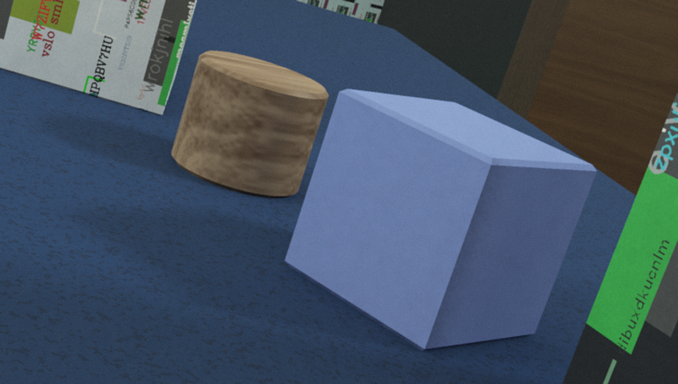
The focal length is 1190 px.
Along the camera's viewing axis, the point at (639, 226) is 10.0 inches out.
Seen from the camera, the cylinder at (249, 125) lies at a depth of 14.2 inches.
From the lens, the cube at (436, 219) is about 11.1 inches away.
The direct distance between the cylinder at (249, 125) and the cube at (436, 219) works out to 3.8 inches.
